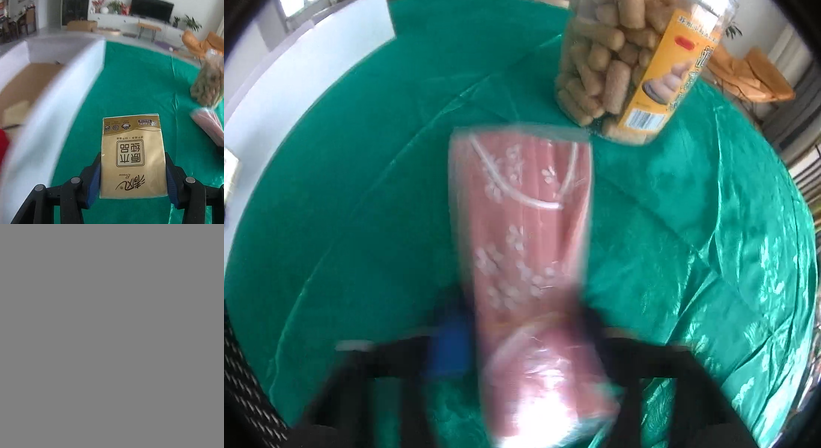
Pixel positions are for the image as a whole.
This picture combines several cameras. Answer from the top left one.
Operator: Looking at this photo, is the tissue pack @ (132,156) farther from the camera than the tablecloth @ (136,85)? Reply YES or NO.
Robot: NO.
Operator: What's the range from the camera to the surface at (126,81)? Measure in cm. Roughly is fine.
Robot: 35 cm.
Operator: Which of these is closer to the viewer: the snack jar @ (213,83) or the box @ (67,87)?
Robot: The box.
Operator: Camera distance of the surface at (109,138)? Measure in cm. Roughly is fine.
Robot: 11 cm.
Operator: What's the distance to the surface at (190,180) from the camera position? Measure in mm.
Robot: 62 mm.
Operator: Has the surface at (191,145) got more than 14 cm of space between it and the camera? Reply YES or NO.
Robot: YES.
